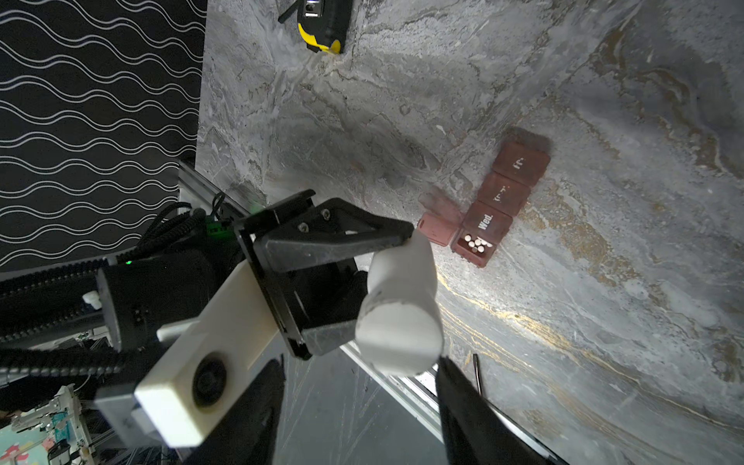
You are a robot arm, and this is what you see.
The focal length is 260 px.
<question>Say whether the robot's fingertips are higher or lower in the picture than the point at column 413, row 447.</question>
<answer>Higher</answer>
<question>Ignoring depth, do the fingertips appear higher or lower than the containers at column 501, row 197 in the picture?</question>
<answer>Lower</answer>
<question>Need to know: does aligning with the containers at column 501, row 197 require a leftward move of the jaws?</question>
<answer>Nope</answer>
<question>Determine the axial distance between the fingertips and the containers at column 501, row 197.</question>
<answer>About 16.7 cm</answer>
